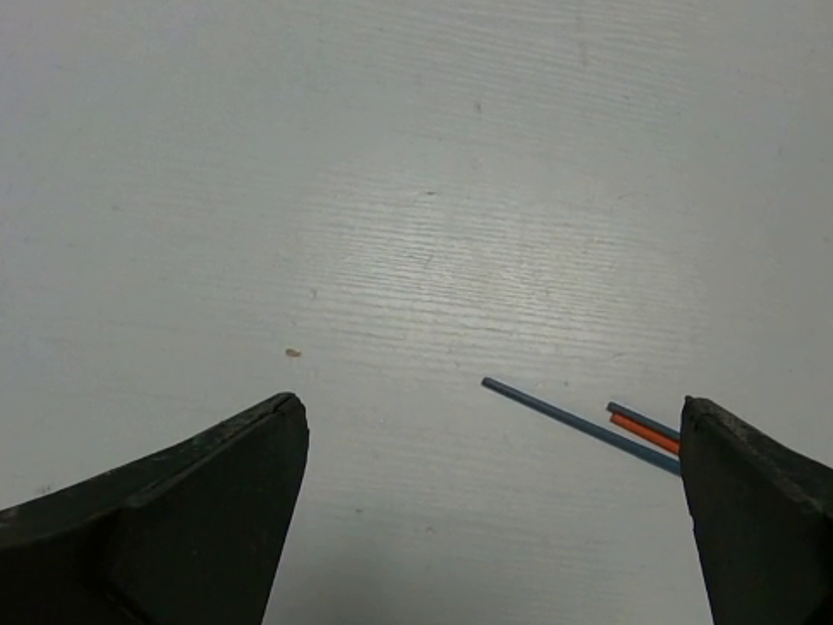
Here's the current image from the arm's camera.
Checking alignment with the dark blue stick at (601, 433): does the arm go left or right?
Right
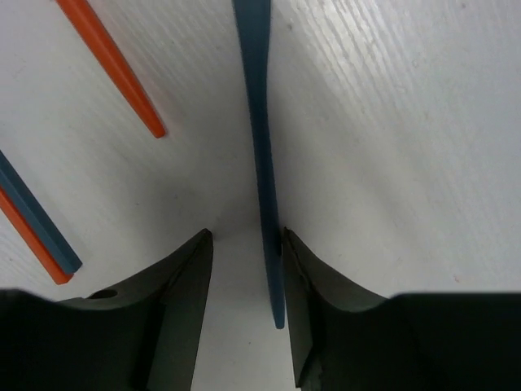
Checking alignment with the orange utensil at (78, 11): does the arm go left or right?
Left
